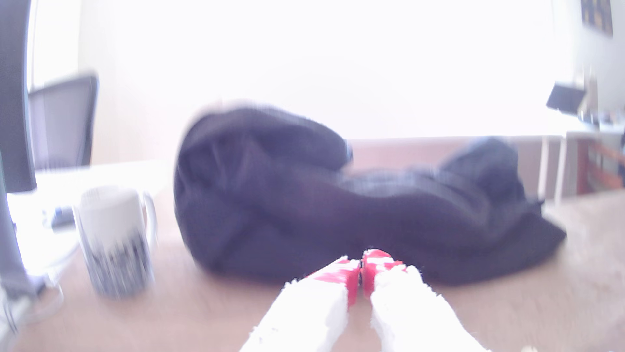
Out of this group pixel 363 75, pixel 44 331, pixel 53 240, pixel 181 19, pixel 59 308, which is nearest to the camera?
pixel 44 331

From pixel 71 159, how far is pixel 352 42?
142.1 centimetres

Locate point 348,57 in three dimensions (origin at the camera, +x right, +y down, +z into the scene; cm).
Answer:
(9.8, -60.7, 184.6)

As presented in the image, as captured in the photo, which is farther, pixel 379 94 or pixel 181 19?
pixel 379 94

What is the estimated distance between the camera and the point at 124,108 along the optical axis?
1.710m

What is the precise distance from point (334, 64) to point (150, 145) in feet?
3.210

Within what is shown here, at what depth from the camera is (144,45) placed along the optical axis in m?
1.625

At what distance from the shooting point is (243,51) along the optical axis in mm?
1742

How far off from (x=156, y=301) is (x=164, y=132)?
5.264 ft

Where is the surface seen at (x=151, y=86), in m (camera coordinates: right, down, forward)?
(-0.843, -0.468, 1.704)

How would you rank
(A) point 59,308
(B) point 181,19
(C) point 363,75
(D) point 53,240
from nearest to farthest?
(A) point 59,308 < (D) point 53,240 < (B) point 181,19 < (C) point 363,75

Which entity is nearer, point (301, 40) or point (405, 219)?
point (405, 219)

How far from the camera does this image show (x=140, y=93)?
5.589 ft

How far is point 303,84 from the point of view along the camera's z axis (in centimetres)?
185.3

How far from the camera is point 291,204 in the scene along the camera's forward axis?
15.03 inches

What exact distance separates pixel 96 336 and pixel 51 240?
23.8cm

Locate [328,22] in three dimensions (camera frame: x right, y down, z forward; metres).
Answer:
(0.000, -0.766, 1.767)

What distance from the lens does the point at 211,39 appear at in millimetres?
1689

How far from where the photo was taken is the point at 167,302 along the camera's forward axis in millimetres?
360

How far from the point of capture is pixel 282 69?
5.936 feet

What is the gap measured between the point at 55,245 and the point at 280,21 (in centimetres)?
155.5

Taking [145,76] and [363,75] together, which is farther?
[363,75]

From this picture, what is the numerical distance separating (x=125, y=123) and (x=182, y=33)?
20.59 inches
